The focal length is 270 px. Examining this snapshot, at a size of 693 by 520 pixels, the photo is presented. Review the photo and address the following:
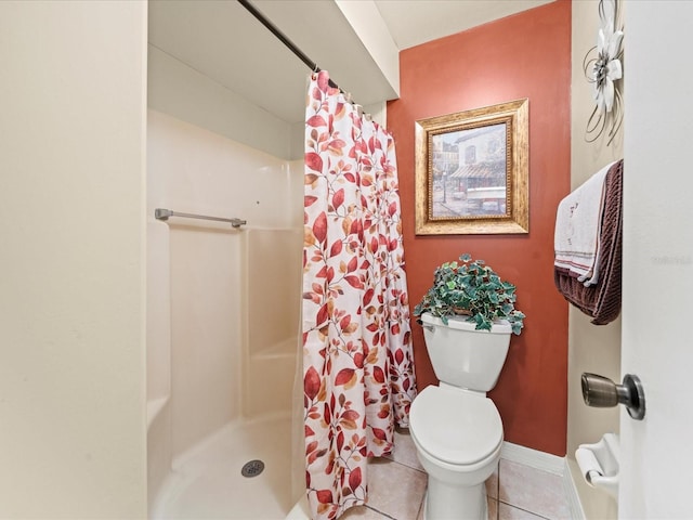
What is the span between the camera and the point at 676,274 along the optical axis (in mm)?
319

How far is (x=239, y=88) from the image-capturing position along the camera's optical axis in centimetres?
168

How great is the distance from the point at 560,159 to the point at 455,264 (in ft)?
2.34

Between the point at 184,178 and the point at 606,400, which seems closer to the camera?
the point at 606,400

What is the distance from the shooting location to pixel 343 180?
1.20m

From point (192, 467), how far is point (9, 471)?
1252mm

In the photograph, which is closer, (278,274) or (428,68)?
(428,68)

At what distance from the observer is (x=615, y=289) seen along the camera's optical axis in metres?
0.68

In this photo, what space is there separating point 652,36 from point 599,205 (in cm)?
46

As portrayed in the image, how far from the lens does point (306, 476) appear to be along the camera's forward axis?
3.51 ft

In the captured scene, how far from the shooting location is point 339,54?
4.35ft

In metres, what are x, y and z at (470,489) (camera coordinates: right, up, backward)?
(0.47, -0.87, -1.05)

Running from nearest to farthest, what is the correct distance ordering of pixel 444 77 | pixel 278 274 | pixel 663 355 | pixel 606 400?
pixel 663 355, pixel 606 400, pixel 444 77, pixel 278 274

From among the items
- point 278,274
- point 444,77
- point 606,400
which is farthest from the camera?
point 278,274

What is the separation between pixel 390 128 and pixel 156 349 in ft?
5.80

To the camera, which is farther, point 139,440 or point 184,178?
point 184,178

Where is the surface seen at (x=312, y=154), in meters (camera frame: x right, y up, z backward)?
(-0.14, 0.42, -1.09)

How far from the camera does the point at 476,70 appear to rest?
1515 mm

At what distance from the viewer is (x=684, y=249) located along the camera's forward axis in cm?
30

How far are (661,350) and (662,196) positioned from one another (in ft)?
0.64

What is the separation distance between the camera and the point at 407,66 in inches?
66.0

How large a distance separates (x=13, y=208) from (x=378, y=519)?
59.6 inches

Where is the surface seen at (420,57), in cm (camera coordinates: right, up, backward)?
(44, 121, -164)
